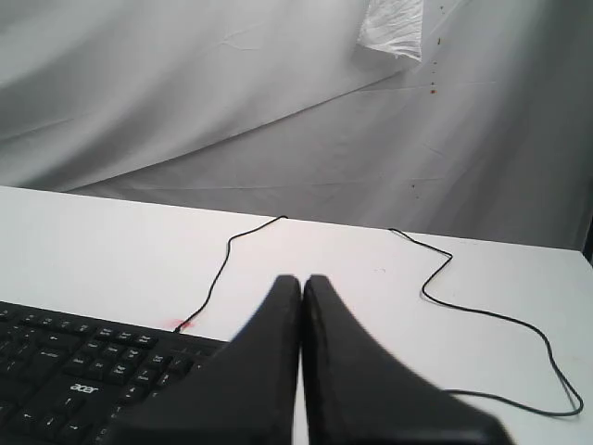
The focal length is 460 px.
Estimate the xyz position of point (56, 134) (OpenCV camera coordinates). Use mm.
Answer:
(-673, -193, 1294)

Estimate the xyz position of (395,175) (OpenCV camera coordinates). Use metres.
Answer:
(0.262, -0.074, 1.205)

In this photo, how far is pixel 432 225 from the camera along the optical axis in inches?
48.64

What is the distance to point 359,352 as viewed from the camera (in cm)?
7.8

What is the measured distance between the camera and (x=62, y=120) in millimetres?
1275

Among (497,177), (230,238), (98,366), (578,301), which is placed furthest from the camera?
(497,177)

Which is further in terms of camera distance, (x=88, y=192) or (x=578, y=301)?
(x=88, y=192)

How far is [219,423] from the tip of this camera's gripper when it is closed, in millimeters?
69

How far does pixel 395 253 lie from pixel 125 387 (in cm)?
38.2

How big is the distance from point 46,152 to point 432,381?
1274mm

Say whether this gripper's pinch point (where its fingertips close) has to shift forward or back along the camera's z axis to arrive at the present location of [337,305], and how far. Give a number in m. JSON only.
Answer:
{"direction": "back", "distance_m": 0.024}

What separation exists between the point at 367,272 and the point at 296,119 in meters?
0.69

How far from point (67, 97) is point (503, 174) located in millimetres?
1165

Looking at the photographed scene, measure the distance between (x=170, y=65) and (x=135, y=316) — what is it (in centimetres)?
85.6

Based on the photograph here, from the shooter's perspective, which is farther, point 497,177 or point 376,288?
point 497,177

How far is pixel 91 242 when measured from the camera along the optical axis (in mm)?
631

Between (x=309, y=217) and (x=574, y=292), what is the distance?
80.2cm

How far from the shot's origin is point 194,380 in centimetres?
6.7

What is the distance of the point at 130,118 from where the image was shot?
1.25 metres

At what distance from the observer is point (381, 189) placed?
122.4 cm

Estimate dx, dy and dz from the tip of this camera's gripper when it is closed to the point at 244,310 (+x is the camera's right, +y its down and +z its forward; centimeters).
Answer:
(-5.8, 8.2, 37.5)

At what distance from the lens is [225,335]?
0.46 meters

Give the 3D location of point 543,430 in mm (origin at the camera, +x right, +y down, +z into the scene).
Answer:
(191, 175, 355)

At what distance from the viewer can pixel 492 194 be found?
1183mm

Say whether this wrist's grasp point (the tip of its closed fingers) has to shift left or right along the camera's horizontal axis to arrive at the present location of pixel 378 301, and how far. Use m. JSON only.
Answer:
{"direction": "right", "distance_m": 0.091}

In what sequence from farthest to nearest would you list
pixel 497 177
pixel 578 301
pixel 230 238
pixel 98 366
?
1. pixel 497 177
2. pixel 230 238
3. pixel 578 301
4. pixel 98 366
